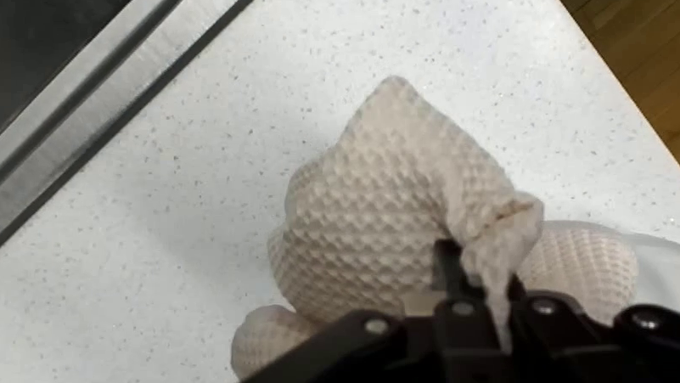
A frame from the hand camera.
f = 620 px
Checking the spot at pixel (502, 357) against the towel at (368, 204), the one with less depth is the spot at pixel (502, 357).
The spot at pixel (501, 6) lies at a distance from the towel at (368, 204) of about 0.263 m.
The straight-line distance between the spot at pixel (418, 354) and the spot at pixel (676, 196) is 0.378 m.
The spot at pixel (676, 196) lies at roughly 0.427 m from the camera.
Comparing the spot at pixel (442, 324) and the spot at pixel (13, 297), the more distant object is the spot at pixel (13, 297).
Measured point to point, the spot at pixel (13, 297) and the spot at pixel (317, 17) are 0.286 m apart.
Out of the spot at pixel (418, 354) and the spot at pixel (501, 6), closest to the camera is the spot at pixel (418, 354).
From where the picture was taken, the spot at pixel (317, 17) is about 0.394 m away.
